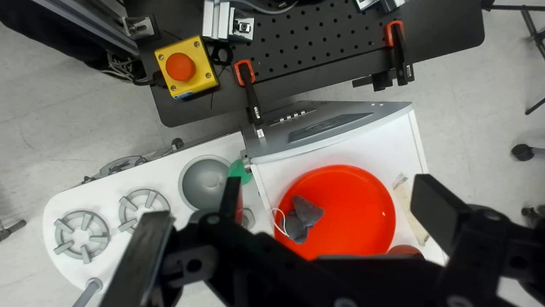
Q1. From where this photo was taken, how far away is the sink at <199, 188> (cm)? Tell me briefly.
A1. Depth: 84.9 cm.

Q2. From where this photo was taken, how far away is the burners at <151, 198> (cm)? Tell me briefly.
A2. Depth: 80.6 cm.

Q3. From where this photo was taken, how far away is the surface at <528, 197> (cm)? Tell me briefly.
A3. Depth: 141.7 cm.

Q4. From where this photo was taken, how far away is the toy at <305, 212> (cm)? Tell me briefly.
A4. Depth: 44.2 cm.

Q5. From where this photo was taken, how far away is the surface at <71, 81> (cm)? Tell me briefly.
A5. Depth: 114.0 cm.

